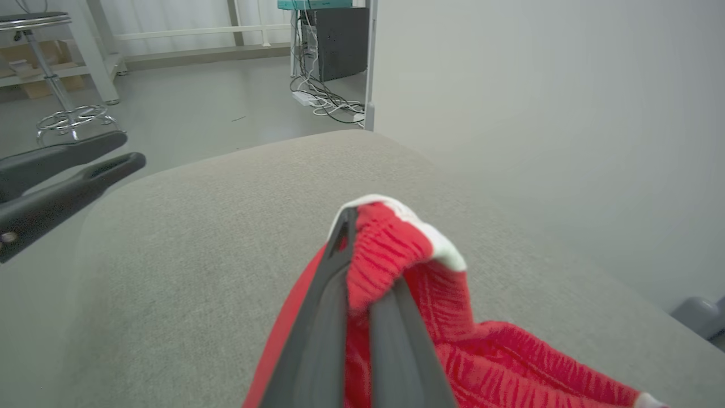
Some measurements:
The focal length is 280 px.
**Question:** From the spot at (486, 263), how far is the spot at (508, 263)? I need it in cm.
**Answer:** 2.5 centimeters

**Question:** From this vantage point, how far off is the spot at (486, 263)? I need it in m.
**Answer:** 0.279 meters

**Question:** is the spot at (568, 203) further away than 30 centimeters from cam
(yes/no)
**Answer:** yes

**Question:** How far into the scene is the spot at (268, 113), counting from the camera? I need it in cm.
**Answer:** 156.5 centimeters

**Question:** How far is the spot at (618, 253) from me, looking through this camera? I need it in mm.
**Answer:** 483 millimeters

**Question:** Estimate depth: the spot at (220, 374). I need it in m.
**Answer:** 0.196 meters

